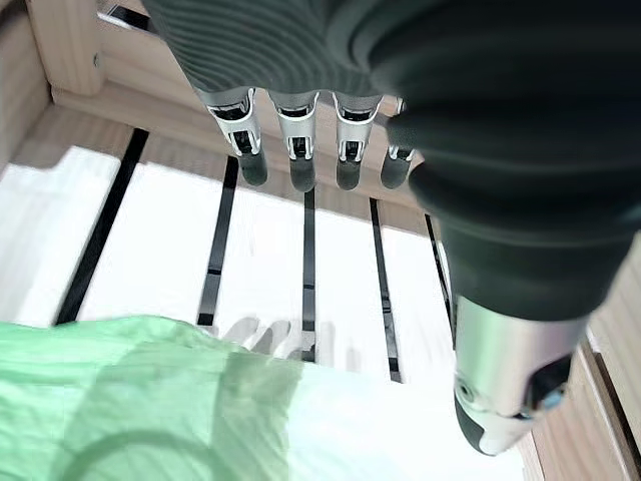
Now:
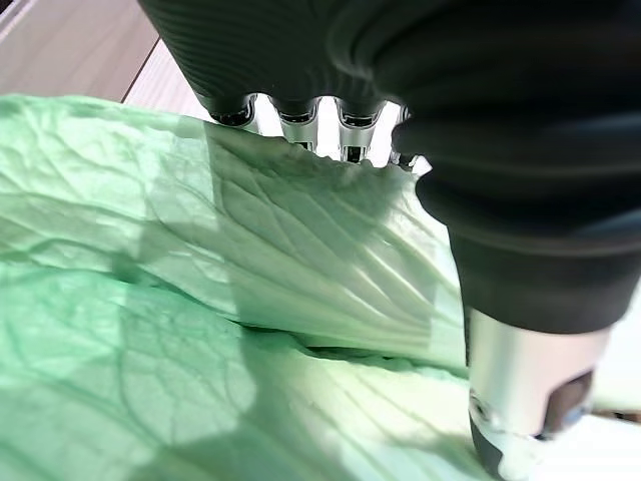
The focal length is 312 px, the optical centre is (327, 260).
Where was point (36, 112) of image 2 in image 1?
out of view
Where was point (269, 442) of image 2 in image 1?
out of view
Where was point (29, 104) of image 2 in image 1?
out of view
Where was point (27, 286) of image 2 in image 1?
out of view
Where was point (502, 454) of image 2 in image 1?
on the gripper
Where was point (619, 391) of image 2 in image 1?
out of view
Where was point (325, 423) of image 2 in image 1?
out of view
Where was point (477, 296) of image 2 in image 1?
on the gripper
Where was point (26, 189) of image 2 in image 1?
out of view
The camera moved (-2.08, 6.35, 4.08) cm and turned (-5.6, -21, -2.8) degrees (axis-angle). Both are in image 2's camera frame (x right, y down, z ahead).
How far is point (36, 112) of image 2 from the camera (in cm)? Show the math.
In image 1: out of view, so can't triangulate
Estimated depth ≈ 11.2 cm
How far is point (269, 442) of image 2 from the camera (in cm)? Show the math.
In image 1: out of view, so can't triangulate
Estimated depth ≈ 8.4 cm
